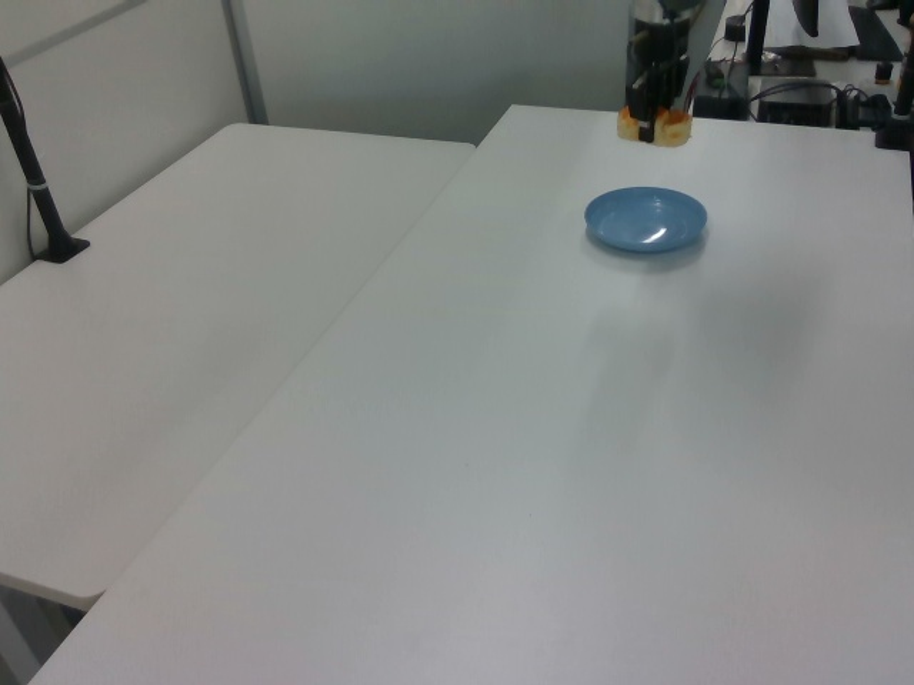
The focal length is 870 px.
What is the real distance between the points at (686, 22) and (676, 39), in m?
0.035
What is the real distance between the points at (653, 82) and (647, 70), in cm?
2.0
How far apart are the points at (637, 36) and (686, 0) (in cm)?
18.1
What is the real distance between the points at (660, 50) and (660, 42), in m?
0.012
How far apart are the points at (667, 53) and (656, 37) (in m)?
0.028
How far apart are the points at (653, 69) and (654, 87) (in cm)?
3.1
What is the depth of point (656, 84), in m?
1.254
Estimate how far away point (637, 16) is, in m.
1.195
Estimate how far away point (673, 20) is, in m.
1.177
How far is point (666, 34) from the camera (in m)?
1.195
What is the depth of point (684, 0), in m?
1.043
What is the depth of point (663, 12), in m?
1.170
